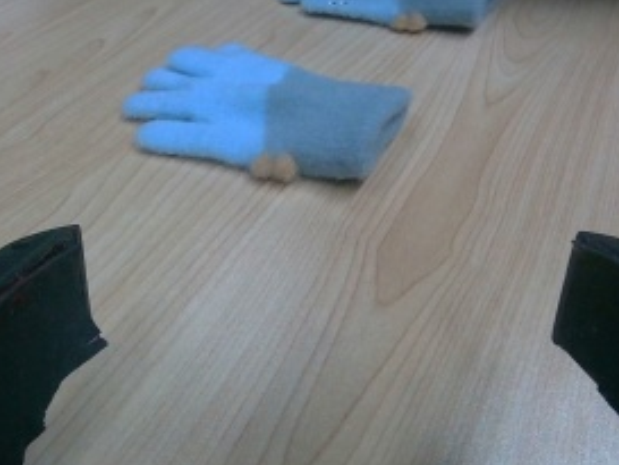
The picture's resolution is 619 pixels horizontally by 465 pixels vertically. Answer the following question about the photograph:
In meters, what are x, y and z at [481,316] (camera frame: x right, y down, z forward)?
(0.052, 0.026, 0.154)

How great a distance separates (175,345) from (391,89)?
0.453 ft

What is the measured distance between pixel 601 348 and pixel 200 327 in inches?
4.18

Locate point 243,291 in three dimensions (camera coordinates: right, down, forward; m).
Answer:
(-0.022, 0.019, 0.160)

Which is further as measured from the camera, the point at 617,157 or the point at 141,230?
the point at 617,157

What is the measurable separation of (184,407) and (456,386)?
7.5 centimetres

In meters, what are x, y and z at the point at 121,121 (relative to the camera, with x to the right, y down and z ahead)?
(-0.090, -0.053, 0.230)

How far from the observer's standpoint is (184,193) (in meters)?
0.193

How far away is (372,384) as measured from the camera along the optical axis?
0.139m

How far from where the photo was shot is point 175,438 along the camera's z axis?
5.00 inches

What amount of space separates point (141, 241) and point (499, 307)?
123 millimetres

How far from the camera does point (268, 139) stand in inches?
7.84

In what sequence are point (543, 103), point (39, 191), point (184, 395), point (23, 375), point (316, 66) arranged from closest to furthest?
point (23, 375)
point (184, 395)
point (39, 191)
point (543, 103)
point (316, 66)

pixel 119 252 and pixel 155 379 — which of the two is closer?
pixel 155 379

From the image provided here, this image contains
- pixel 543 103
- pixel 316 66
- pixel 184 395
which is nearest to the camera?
pixel 184 395

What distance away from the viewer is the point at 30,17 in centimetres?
31.7

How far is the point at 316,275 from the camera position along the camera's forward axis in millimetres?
165

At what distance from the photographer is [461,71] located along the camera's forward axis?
0.257m

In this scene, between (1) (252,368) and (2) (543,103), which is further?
(2) (543,103)

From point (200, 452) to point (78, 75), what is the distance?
0.720ft

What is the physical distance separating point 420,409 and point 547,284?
0.063 meters

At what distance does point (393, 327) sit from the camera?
0.151 metres

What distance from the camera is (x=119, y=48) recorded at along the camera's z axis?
0.281m
